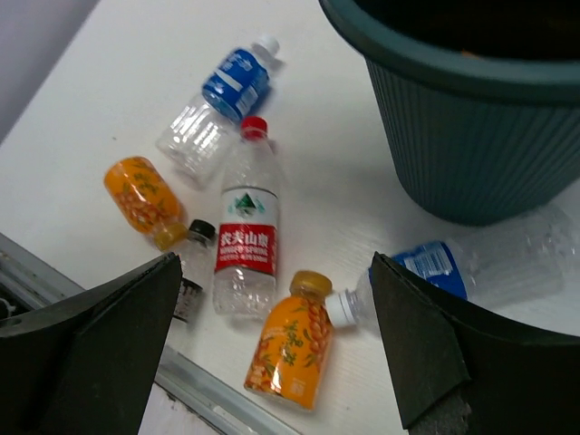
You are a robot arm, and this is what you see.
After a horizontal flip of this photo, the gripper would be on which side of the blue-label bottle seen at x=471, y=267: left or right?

Right

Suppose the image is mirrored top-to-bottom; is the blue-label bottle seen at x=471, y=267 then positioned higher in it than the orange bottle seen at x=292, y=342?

No

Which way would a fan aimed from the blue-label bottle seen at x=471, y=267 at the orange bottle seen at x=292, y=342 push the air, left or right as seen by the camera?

Left

